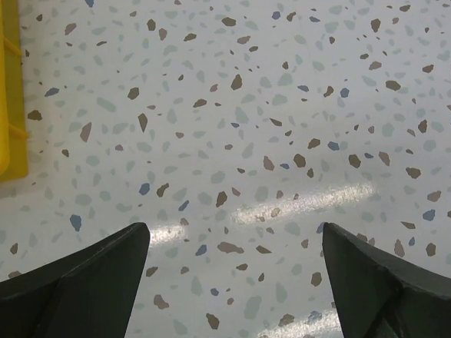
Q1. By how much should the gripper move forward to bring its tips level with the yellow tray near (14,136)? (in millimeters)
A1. 194 mm

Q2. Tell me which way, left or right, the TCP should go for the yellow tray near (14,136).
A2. Left

